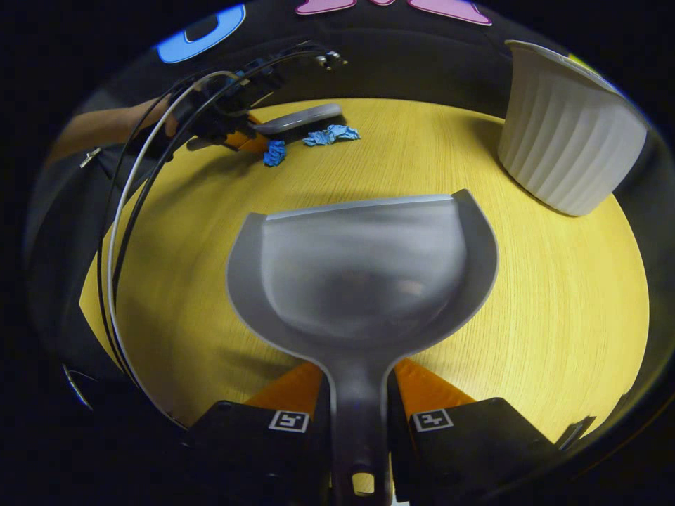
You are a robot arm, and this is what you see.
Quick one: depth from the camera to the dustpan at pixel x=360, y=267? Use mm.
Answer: Approximately 164 mm.
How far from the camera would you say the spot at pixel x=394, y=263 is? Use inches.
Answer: Approximately 6.3 in.
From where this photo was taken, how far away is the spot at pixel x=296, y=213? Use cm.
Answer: Approximately 19.2 cm.
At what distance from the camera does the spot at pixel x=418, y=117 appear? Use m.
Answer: Approximately 0.324 m.
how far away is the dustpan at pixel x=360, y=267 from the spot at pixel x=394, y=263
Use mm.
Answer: Approximately 25 mm.
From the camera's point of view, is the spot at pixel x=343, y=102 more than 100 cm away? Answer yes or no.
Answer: No.
